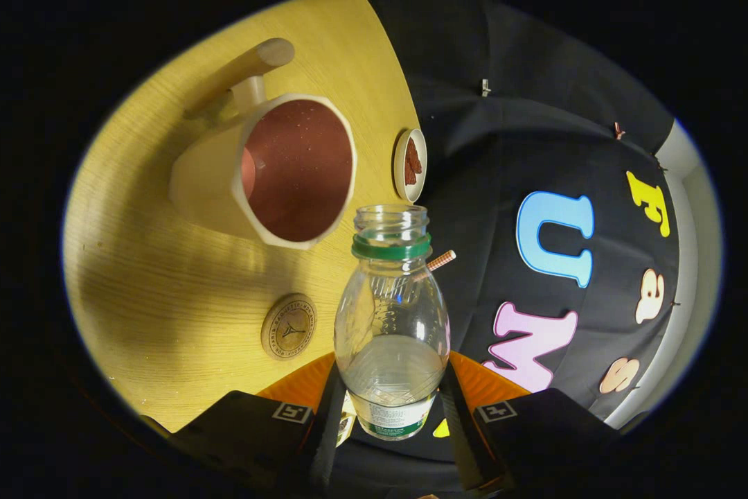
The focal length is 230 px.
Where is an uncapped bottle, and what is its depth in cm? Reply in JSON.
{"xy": [391, 326], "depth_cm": 9.1}
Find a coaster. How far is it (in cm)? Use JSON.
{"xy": [289, 326], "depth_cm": 22.4}
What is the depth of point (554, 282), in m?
0.57
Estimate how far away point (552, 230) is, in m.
0.60
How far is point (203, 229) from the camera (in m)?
0.12
